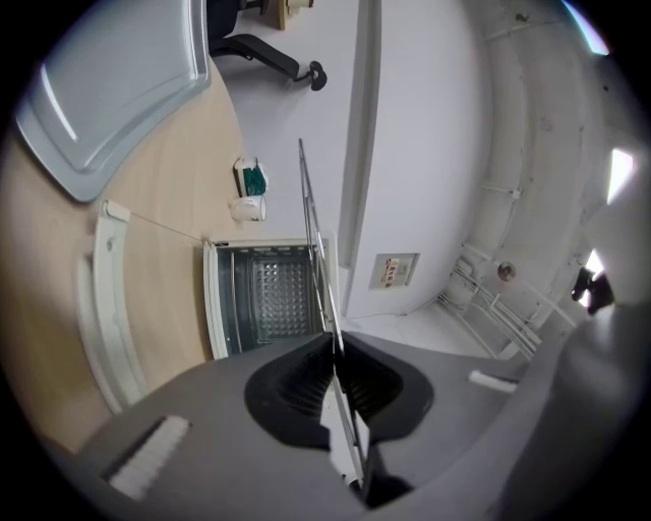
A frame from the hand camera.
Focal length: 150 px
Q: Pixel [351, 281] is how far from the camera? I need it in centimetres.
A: 152.5cm.
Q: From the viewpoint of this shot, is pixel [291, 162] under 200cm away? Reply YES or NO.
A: YES.
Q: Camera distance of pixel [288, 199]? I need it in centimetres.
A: 113.6cm.
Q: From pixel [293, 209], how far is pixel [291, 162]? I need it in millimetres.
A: 359mm.
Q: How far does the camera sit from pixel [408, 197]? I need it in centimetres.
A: 118.7cm.
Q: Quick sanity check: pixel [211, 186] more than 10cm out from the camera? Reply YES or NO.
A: YES.
